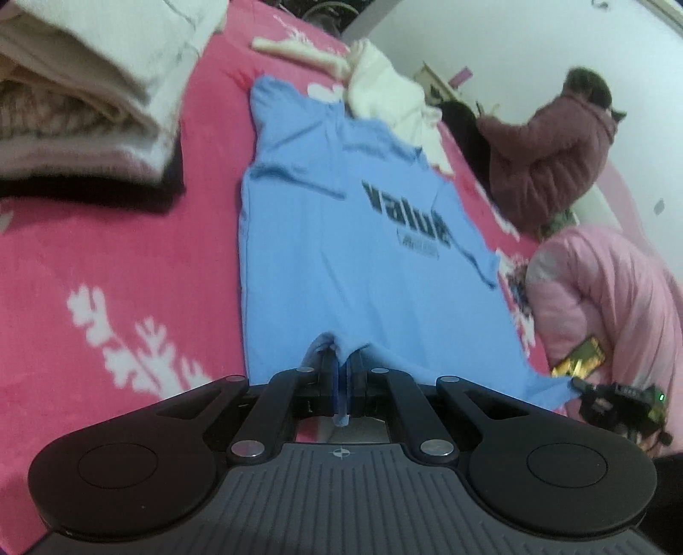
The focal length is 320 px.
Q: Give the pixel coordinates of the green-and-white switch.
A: No green-and-white switch in view
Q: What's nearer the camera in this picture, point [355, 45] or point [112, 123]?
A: Point [112, 123]
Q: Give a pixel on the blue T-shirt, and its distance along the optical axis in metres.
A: [342, 264], 0.28 meters
